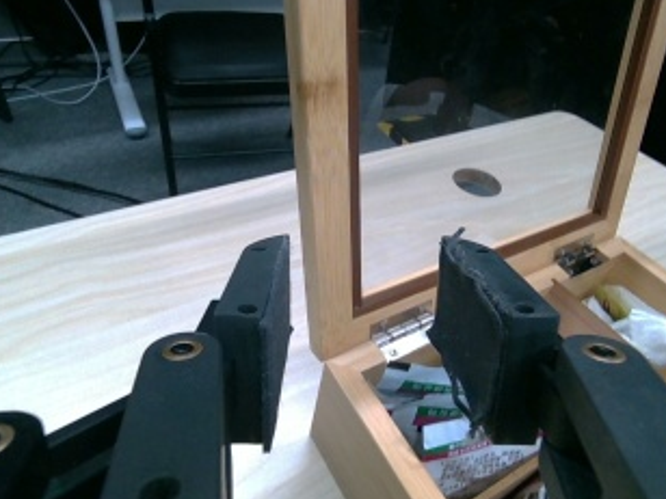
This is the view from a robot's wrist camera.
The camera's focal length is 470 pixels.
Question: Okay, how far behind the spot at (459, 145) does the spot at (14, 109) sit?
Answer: 55.3 inches

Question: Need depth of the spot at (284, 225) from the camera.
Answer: 15.6 inches

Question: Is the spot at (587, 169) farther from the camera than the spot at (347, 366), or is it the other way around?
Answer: The spot at (587, 169)

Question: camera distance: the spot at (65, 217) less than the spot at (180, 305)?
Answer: No

